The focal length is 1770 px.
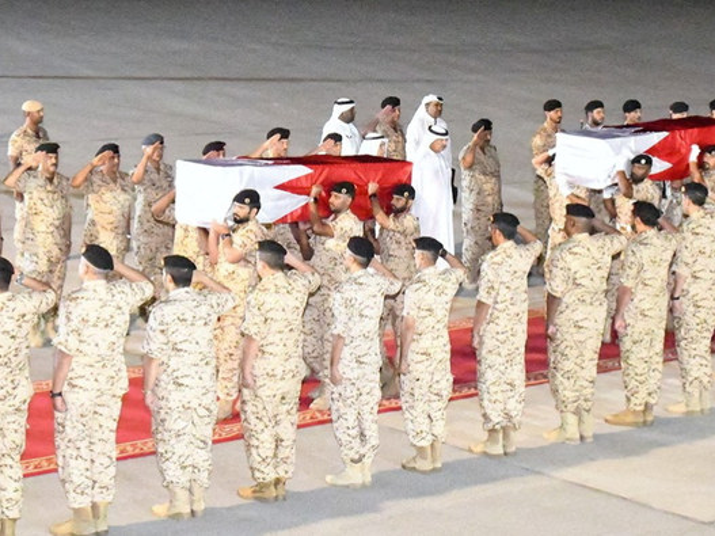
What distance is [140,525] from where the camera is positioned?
9225mm

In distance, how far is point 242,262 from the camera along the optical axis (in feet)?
35.2

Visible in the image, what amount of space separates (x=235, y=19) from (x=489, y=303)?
63.8 ft

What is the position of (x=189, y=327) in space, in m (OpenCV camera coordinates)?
(-0.86, 0.31, 9.11)

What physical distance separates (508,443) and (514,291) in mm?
924

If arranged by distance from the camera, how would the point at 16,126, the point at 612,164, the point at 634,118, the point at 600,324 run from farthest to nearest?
the point at 16,126
the point at 634,118
the point at 612,164
the point at 600,324

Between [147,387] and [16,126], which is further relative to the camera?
[16,126]

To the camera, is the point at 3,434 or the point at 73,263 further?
the point at 73,263

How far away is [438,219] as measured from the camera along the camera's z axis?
13708 millimetres

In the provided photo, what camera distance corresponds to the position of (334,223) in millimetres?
11134

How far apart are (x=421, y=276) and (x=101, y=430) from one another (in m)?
2.07

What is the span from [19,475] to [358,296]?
2110 mm

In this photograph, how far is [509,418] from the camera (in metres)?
10.5

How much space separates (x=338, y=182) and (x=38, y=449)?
2.52 m

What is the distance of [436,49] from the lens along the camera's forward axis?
28.1 m

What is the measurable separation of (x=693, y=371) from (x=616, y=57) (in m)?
17.9

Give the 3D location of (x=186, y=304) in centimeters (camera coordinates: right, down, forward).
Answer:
(-88, 19, 908)

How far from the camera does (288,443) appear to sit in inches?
378

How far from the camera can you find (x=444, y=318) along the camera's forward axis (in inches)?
396

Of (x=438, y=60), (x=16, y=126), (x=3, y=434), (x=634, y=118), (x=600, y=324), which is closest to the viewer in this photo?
(x=3, y=434)

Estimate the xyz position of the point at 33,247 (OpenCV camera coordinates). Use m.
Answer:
(-2.27, -0.14, 12.44)

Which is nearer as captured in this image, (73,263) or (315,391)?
(315,391)

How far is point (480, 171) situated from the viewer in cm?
1472
